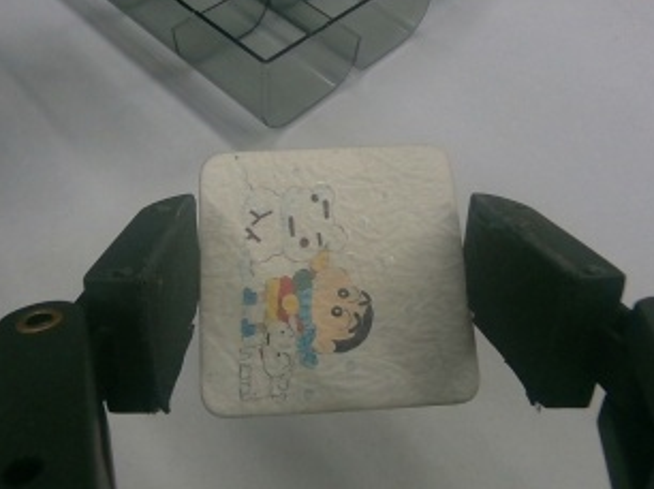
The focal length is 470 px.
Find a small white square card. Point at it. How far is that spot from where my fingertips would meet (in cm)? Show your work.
Where the fingertips would meet: pixel (335, 259), depth ≈ 11.2 cm
Small white square card: pixel (334, 334), depth ≈ 8.6 cm
Ahead = object depth − fingertip depth = 8.6 − 11.2 = -2.6 cm
Right of the fingertips ≈ -0.2 cm
Down from the fingertips ≈ 1.2 cm
Total distance = √(ahead² + right² + down²) = √((-2.6)² + (-0.2)² + 1.2²) = 2.9 cm
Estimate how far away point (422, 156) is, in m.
0.094
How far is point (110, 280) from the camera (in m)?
0.066
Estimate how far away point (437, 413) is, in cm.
15.7
